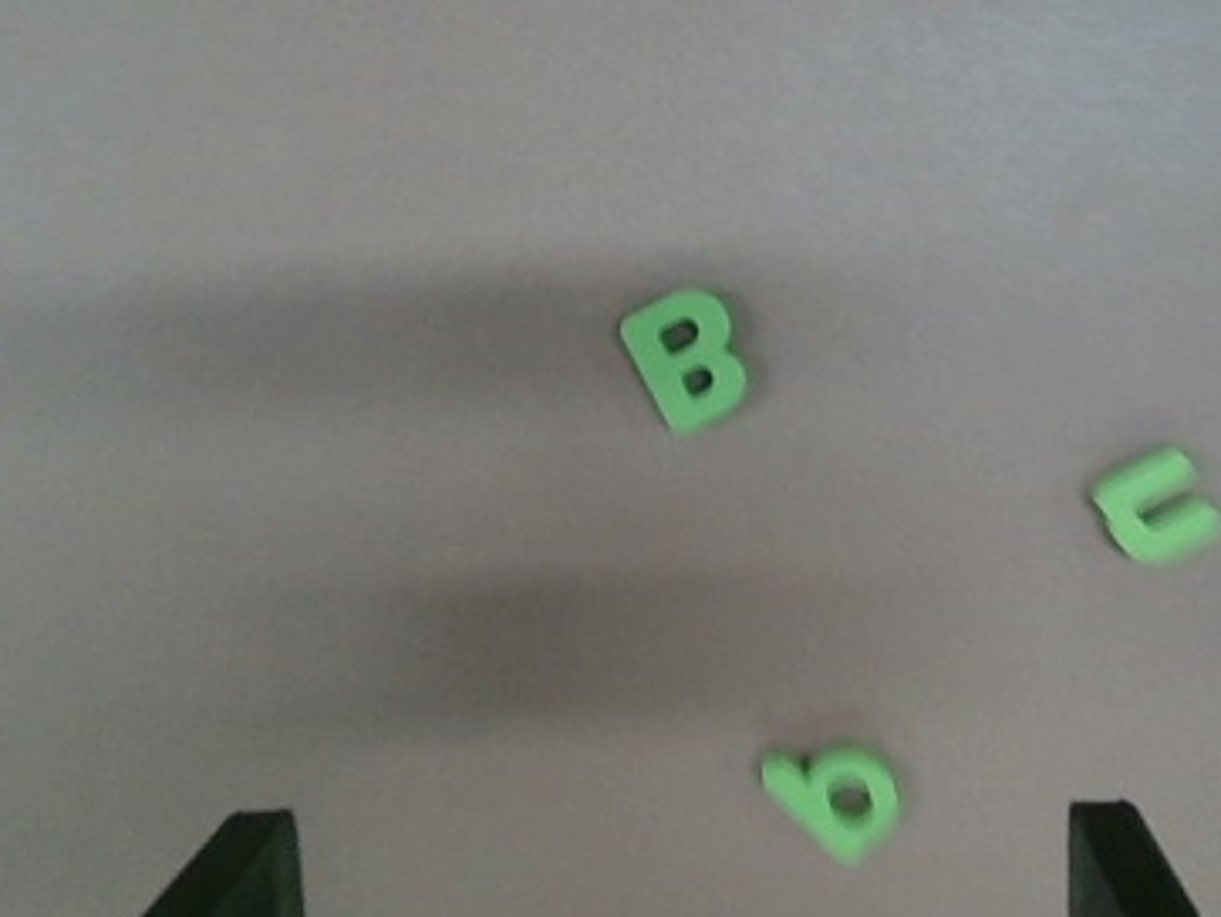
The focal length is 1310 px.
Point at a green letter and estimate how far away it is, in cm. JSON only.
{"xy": [679, 335], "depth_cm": 31.6}
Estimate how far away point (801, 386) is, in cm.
31.7
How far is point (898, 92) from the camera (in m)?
0.309
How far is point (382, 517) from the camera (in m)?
0.322
